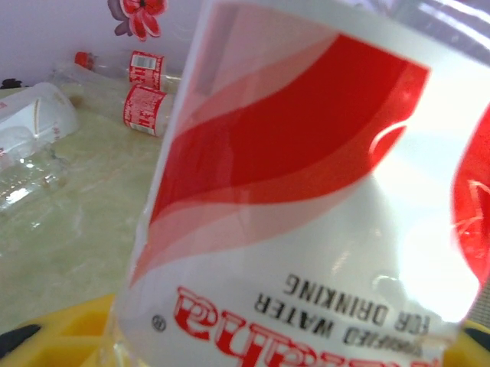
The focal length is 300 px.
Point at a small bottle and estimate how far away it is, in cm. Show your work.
Location: (136, 66)
Opposite edges: (124, 79), (131, 51)
Size in pixels = √((131 − 124)² + (79 − 51)²) = 29 px
Physical size ≈ 4.6 cm
Distance = focal length × physical size / size in pixels = 300 × 4.6 / 29 = 47.6 cm
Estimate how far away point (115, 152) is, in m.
0.413
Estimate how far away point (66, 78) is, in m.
0.465
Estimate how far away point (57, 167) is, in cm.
38.0
